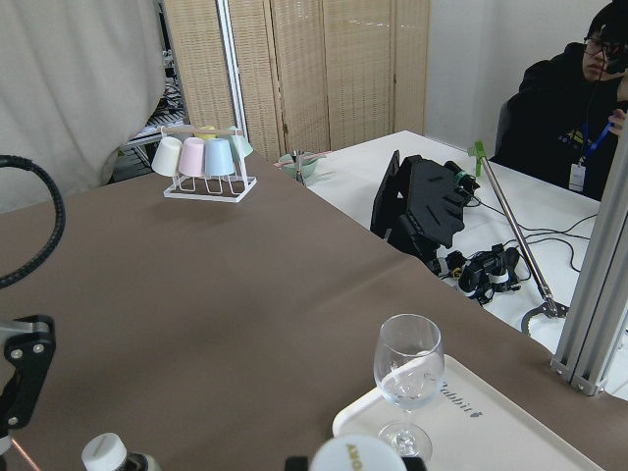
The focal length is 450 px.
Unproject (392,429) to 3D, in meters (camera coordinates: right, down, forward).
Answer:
(0.102, 0.256, 0.595)

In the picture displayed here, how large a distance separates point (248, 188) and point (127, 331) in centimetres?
55.1

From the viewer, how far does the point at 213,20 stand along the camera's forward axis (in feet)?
5.838

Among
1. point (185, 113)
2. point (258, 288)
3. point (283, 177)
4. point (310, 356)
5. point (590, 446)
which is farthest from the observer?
point (185, 113)

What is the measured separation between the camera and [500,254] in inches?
35.19

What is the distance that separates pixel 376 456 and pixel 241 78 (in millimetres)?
1879

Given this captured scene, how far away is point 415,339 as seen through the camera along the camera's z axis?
1.659ft

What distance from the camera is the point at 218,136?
46.32 inches

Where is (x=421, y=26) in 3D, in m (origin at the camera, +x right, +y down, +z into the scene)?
(0.575, -1.127, 2.455)

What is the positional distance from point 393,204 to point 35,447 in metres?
0.823

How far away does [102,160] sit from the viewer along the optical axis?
184.3cm

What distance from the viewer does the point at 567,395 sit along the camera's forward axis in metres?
0.620

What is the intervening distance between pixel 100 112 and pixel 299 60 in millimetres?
856

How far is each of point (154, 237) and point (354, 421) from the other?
676mm

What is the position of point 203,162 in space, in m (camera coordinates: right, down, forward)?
(-0.286, -0.184, 1.163)

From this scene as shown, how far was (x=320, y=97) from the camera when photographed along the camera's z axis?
87.85 inches

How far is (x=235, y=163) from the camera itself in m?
1.235

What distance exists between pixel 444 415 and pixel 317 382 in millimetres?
184

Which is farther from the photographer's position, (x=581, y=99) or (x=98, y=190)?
(x=581, y=99)

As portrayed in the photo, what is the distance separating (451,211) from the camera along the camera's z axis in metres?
1.062

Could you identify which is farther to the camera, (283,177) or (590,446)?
(283,177)

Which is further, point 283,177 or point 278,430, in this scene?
point 283,177

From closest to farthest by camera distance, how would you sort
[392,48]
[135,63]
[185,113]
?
[135,63], [185,113], [392,48]
